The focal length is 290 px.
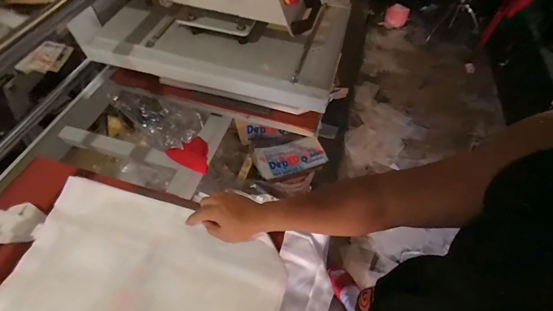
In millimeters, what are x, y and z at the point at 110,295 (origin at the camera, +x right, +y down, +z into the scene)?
(-289, 245, 521)

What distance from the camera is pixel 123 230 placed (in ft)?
1.892

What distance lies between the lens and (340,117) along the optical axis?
1945 mm

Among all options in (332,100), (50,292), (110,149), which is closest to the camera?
(50,292)

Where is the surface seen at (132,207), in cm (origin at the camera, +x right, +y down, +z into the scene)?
(-28.9, 10.5, 59.7)

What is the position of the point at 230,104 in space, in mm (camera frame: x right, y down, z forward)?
(-125, -139, 798)

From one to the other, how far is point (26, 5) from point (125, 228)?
1046 mm

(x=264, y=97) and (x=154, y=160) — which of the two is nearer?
(x=264, y=97)

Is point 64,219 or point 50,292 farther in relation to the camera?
point 64,219

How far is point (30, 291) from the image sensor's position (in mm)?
516

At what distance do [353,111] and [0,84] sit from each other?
1763mm

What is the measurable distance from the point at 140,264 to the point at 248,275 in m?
0.203

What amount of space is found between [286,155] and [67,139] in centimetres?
70.3

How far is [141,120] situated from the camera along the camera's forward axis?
0.956 metres

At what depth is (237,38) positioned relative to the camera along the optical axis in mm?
749

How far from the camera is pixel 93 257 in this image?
0.550m

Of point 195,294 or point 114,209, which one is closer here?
point 195,294

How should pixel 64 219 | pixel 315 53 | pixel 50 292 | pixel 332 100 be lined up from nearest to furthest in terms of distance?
pixel 50 292 < pixel 64 219 < pixel 315 53 < pixel 332 100

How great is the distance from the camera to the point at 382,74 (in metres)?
2.578

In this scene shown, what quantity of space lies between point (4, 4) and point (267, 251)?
128.9 cm

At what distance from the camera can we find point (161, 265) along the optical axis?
552 mm

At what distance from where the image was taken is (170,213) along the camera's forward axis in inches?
23.43

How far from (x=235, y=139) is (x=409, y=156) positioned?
1.246m
